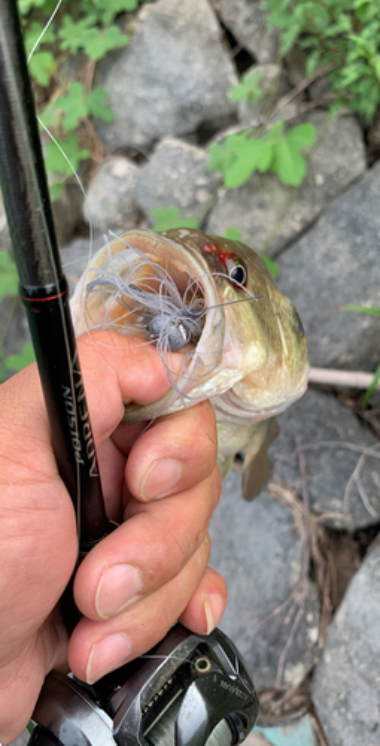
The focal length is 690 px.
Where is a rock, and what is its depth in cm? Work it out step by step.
Location: (263, 584)
Endpoints: (234, 472), (286, 687)
Size in the image = √((286 - 234)² + (687 - 472)²) = 221 px
Physical size ≈ 22.0 cm
Distance from the camera = focal length × physical size / size in the image = 690 × 22.0 / 221 = 68.7 cm
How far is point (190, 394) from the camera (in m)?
0.38
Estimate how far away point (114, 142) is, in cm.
94.4
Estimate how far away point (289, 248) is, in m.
0.78
